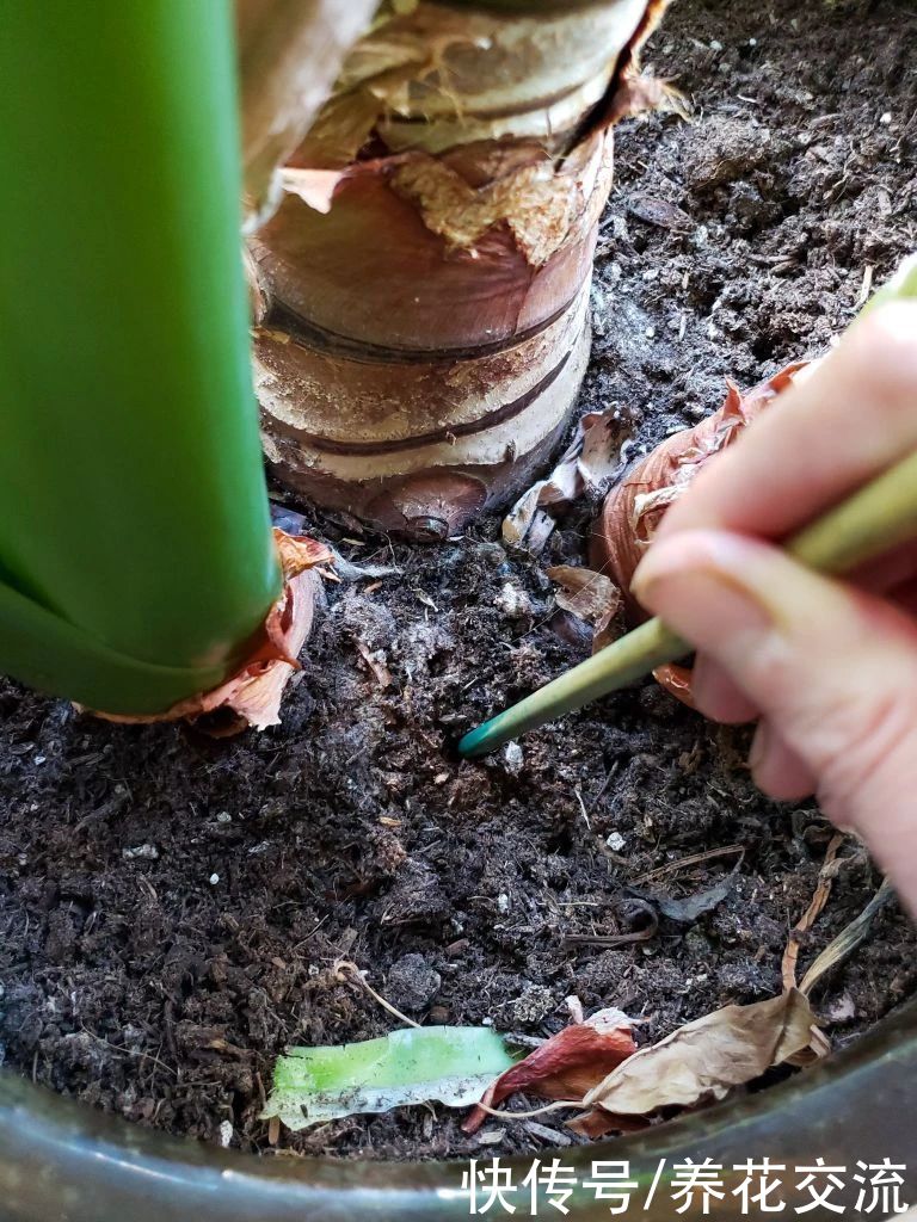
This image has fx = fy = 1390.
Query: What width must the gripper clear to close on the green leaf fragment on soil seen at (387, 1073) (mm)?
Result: about 11 mm
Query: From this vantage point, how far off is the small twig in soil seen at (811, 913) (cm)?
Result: about 22.6 cm
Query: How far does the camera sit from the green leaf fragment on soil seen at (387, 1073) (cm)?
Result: about 21.4 cm
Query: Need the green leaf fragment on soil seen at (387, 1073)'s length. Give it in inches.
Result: about 1.5 in
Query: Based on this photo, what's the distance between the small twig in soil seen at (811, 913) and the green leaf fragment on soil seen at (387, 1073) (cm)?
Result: about 7.3 cm
